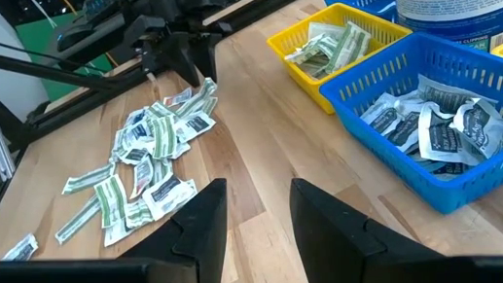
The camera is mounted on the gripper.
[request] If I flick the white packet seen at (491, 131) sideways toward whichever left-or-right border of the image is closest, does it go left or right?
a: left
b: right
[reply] b
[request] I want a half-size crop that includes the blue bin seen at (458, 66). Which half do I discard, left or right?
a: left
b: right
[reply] a
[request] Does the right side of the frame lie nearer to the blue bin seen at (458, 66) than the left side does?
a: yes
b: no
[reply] a
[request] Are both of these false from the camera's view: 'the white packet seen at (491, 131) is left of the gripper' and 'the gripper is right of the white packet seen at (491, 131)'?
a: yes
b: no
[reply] a
